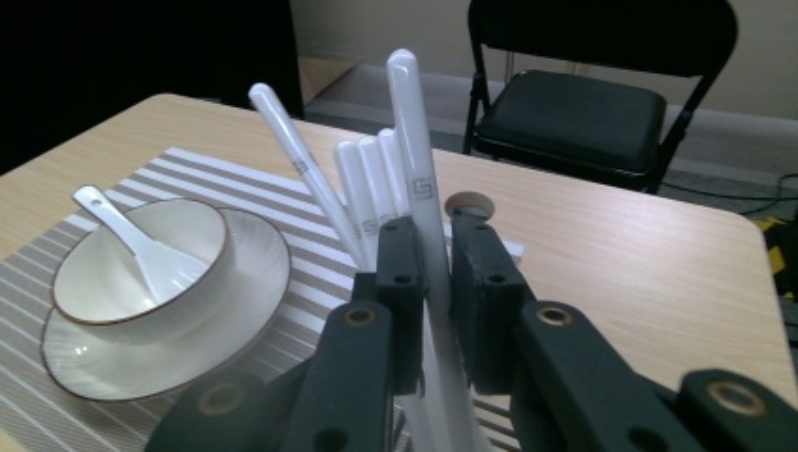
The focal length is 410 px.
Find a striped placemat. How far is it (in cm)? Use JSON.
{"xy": [53, 420], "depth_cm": 27.6}
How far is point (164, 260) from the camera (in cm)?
31.3
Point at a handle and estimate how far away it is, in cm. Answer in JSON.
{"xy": [87, 196], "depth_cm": 30.9}
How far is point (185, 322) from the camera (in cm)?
26.8
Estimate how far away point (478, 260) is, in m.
0.082
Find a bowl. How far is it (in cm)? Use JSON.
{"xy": [104, 298], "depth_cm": 30.2}
